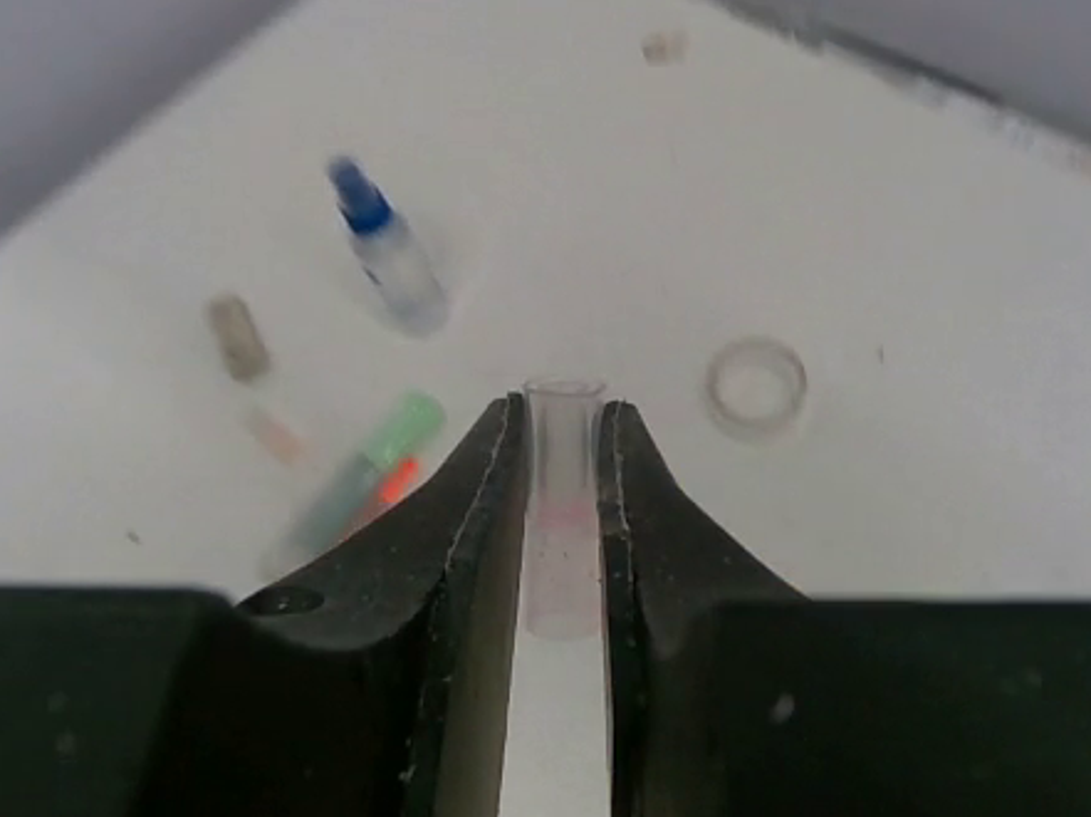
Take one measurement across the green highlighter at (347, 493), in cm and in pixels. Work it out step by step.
True span ≈ 10.8 cm
Edges: (292, 554), (435, 399)
Apparent span = sqrt((435 - 292)^2 + (554 - 399)^2) = 211 px
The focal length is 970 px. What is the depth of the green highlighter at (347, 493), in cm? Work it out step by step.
Distance = focal length * true span / apparent span = 970 * 10.8 / 211 = 49.6 cm
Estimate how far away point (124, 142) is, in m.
0.673
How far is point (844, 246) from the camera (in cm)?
55.0
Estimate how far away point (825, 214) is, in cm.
56.3
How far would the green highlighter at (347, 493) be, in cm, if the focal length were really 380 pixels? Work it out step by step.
Distance = focal length * true span / apparent span = 380 * 10.8 / 211 = 19.5 cm
